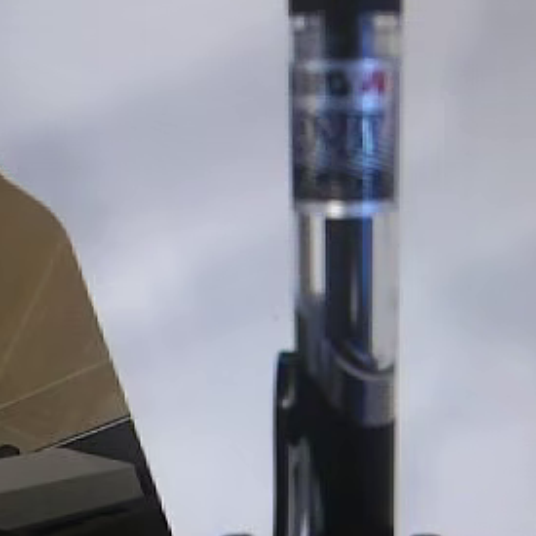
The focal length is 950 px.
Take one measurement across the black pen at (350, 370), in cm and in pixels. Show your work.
Real size ≈ 1.3 cm
Edges: (277, 368), (395, 372)
Size in the image = √((395 - 277)² + (372 - 368)²) = 118 px
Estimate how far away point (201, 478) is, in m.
0.405
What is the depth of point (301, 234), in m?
0.098
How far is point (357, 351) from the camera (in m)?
0.099
